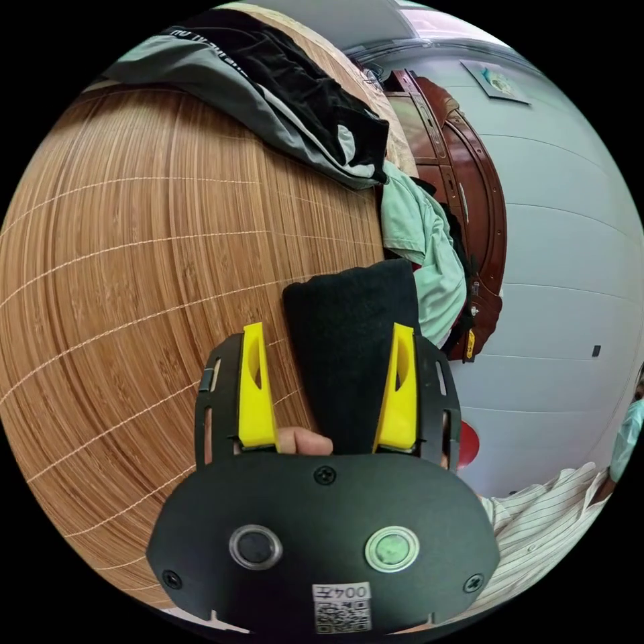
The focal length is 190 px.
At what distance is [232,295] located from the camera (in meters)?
0.176

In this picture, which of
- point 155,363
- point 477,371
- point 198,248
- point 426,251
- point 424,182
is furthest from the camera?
point 477,371

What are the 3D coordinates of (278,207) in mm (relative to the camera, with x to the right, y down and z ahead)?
(-59, -157, 214)

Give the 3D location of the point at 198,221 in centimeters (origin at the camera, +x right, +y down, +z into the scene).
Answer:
(-11.7, -10.0, 13.7)

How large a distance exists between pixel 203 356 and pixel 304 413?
0.559ft

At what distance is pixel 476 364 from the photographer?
135.9 centimetres

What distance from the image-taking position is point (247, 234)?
0.184 meters

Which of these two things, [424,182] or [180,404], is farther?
[424,182]

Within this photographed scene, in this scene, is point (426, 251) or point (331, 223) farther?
point (426, 251)

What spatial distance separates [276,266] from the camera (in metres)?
0.220

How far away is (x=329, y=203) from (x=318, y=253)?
0.113m

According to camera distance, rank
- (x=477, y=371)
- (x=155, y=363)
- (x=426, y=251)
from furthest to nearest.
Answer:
(x=477, y=371) > (x=426, y=251) > (x=155, y=363)

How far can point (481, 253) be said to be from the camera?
1.006m

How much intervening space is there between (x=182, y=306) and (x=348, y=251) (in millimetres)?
323

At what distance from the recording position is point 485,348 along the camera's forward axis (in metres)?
1.269

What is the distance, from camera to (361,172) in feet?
1.053

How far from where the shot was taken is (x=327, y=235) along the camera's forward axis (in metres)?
0.307

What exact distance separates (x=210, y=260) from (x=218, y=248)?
0.015 meters

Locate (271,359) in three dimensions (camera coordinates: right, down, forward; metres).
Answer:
(-0.062, 0.037, 0.219)

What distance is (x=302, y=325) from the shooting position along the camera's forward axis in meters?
0.214

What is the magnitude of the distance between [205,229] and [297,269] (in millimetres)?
133

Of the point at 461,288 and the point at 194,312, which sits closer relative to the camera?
the point at 194,312

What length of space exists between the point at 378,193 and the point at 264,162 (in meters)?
0.450
